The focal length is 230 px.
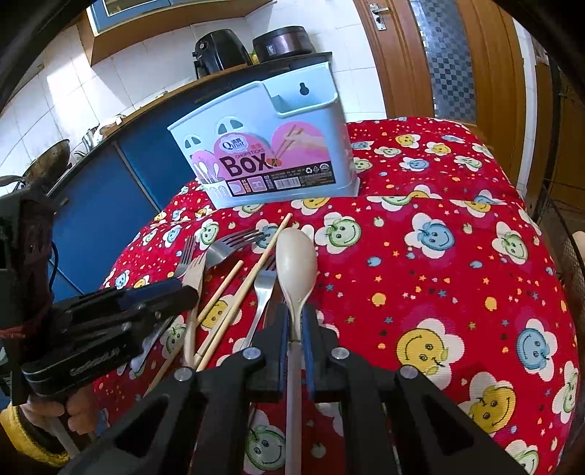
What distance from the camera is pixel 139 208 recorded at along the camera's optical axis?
1.842 ft

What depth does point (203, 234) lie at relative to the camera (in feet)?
0.79

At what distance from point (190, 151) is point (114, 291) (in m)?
0.17

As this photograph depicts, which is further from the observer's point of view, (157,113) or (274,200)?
(157,113)

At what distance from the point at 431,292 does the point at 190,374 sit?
132mm

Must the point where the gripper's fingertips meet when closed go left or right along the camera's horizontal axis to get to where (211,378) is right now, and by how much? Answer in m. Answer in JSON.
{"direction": "left", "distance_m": 0.029}

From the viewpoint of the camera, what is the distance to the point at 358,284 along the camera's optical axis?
0.14 metres

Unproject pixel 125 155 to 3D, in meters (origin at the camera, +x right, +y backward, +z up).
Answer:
(-0.488, -0.472, 0.287)

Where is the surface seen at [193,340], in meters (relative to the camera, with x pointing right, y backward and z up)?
(-0.077, -0.152, -0.067)

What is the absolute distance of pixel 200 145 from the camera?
0.21 meters

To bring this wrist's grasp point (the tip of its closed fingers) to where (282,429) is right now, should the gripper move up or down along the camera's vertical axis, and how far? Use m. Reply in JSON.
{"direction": "down", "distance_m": 0.058}

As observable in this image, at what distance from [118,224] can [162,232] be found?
40.8 centimetres

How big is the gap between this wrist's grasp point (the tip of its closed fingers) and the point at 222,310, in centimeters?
6.9

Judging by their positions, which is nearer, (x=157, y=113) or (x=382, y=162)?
(x=382, y=162)

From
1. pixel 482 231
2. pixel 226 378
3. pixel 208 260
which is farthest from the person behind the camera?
pixel 208 260

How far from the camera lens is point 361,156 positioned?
0.28 m

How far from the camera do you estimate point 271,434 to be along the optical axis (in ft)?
0.30

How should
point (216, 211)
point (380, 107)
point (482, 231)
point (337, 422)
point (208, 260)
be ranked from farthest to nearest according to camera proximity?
1. point (380, 107)
2. point (216, 211)
3. point (208, 260)
4. point (482, 231)
5. point (337, 422)

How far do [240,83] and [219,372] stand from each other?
3.067 ft

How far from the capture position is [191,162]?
0.778 feet

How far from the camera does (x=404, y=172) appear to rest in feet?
0.74

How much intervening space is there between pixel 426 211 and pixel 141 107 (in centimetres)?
72.7

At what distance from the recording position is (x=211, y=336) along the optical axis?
0.15m

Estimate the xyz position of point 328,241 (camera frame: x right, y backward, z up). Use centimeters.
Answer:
(2.9, -17.8, 1.0)

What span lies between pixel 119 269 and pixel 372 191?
390 millimetres

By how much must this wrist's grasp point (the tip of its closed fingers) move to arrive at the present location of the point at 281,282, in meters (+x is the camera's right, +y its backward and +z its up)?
(-0.008, -0.001, 0.020)
